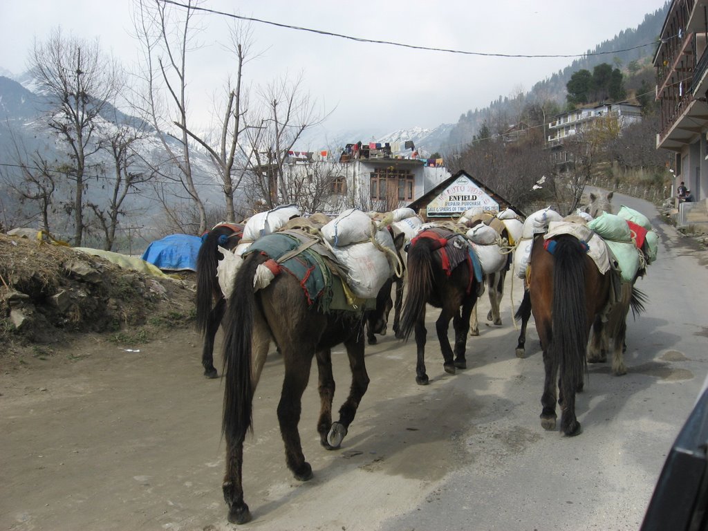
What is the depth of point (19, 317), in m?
7.023
